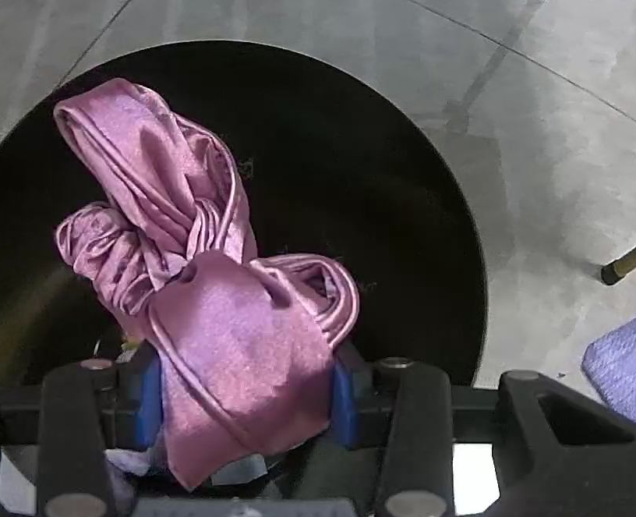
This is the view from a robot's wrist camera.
In terms of depth, which comes first from the camera: the point at column 22, row 122 or the point at column 185, row 221?
the point at column 185, row 221
Which one is more distant from the lens: the point at column 144, row 195 or the point at column 317, row 378?
the point at column 144, row 195
Length of the straight line joining the point at column 144, row 195 and the point at column 317, row 378?
69 millimeters
hey which is further back, the point at column 600, row 108 or the point at column 198, row 411
the point at column 600, row 108
In three-dimensional space, how far apart are the point at column 198, row 411 and the point at column 185, row 221?
57 millimeters
What's the depth to the point at column 393, row 69?
632 millimeters
